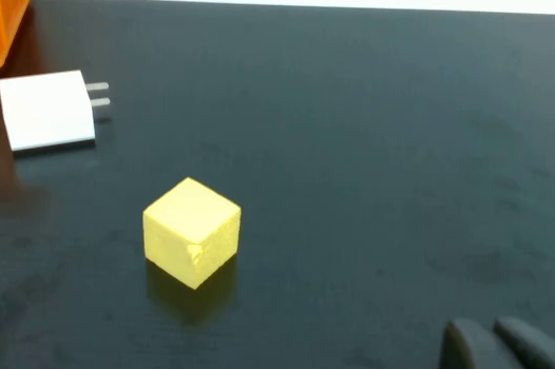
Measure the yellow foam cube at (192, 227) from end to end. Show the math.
Physical span: about 5.0 cm
Endpoints: (164, 270), (216, 193)
Apparent span = sqrt((216 - 164)^2 + (270 - 193)^2) = 93 px
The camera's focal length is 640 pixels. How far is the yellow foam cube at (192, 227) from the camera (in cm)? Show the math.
Depth = focal length * physical span / apparent span = 640 * 5.0 / 93 = 34.4 cm
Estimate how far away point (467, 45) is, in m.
0.56
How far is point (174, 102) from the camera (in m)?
0.46
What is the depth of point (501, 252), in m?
0.38
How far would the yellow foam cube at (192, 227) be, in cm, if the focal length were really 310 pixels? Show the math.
Depth = focal length * physical span / apparent span = 310 * 5.0 / 93 = 16.7 cm
